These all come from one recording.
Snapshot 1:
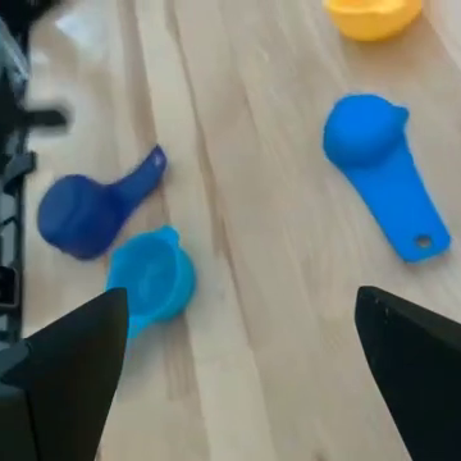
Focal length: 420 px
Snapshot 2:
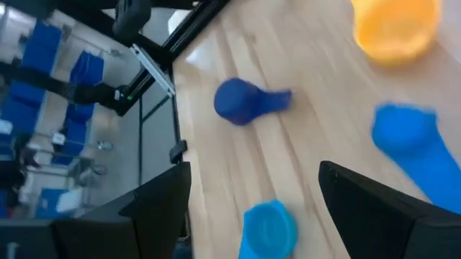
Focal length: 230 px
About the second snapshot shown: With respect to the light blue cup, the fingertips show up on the left side of the frame.
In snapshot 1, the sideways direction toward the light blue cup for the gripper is left.
